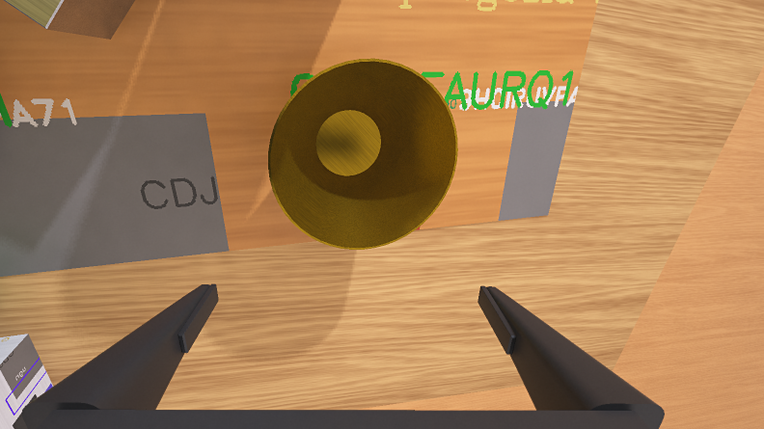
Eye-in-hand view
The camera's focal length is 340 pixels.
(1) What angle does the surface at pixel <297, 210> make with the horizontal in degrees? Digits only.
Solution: 62
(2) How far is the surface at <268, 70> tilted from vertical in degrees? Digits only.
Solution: 90
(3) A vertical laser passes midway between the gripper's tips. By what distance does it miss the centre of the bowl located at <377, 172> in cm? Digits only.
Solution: 4.2
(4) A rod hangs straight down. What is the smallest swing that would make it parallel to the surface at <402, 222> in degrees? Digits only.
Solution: 28
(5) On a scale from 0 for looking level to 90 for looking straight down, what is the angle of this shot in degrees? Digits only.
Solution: 60
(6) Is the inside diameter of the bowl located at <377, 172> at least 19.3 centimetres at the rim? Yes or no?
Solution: no
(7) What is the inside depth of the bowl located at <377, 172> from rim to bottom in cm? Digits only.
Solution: 4.8
